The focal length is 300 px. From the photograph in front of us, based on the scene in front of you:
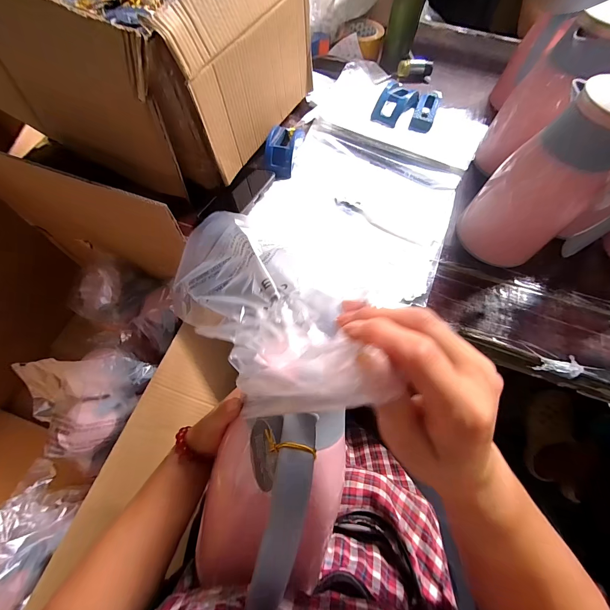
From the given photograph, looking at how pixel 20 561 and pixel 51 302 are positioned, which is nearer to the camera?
pixel 20 561

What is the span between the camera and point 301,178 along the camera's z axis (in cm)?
59.6

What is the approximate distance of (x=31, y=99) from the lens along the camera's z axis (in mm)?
556

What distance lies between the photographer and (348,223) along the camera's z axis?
0.549 m

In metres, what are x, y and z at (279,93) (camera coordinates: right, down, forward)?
(-0.050, -0.424, 0.593)

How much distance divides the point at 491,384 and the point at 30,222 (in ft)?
3.321

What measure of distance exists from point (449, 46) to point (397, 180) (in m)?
0.620

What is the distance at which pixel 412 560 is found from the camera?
13.64 inches

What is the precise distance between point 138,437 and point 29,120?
0.682 metres

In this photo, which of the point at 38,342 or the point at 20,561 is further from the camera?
the point at 38,342

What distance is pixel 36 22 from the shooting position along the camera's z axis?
417mm

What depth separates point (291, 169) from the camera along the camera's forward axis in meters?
0.599

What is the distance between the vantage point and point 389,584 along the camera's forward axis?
0.334 meters

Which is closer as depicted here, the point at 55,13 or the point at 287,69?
the point at 55,13

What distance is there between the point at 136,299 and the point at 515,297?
773 mm

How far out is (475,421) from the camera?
0.442 feet

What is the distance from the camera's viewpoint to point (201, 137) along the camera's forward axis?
0.497 meters

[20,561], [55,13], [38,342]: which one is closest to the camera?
[55,13]

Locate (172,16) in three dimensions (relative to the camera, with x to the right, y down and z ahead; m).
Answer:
(-0.167, -0.364, 0.372)

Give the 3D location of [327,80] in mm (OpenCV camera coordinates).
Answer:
(52, -530, 695)

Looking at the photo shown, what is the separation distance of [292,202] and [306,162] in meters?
0.113

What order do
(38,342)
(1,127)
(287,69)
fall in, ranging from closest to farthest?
(287,69), (38,342), (1,127)

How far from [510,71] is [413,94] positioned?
231mm
